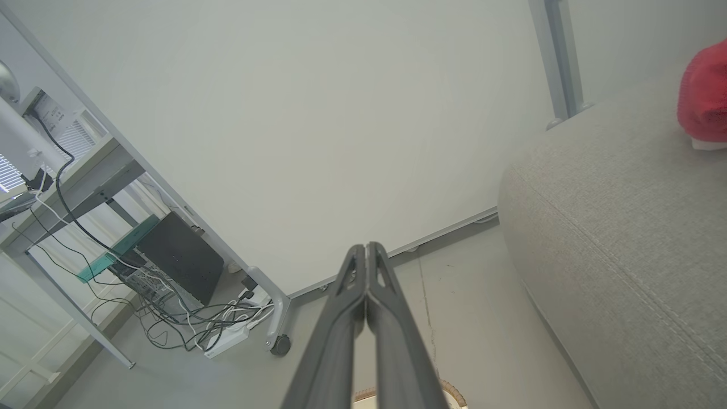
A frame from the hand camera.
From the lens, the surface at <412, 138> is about 68.2 centimeters away.
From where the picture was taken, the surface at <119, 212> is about 133.7 centimeters away.
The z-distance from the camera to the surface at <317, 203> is 77.3 centimeters.
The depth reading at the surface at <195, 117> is 65.5 centimeters.
